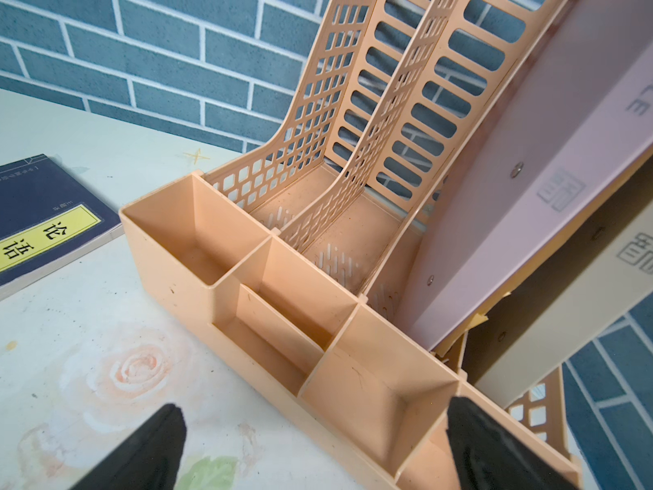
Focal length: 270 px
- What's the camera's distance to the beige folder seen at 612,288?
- Approx. 13.5 centimeters.
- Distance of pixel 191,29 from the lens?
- Approx. 32.6 centimeters.
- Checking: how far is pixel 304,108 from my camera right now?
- Approx. 31.4 centimeters.
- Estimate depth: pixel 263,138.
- Approx. 42.9 centimeters.
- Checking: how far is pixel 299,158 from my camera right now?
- Approx. 38.5 centimeters.
